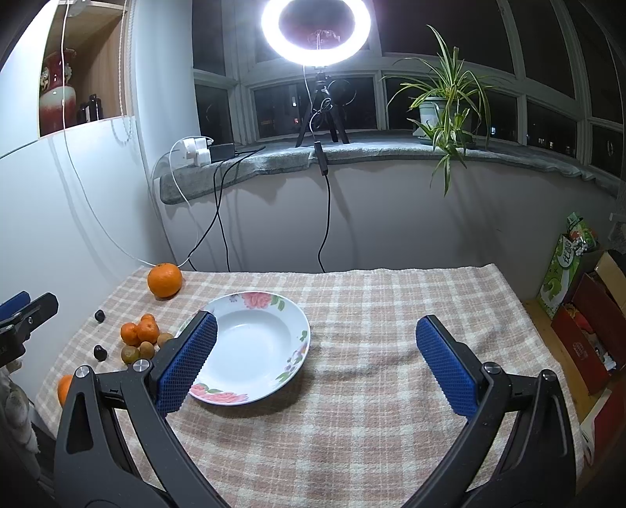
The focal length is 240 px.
[request] What depth does the camera see the surface at 267,62 at? Give it in centimetres.
[reply] 95.6 centimetres
[request] what is distance of the surface at 430,270 to the camera
Give it in centimetres.
[reply] 38.8 centimetres
[request] How far from the surface at 510,270 is the surface at 400,54? Give it in centimetres.
[reply] 110.2 centimetres
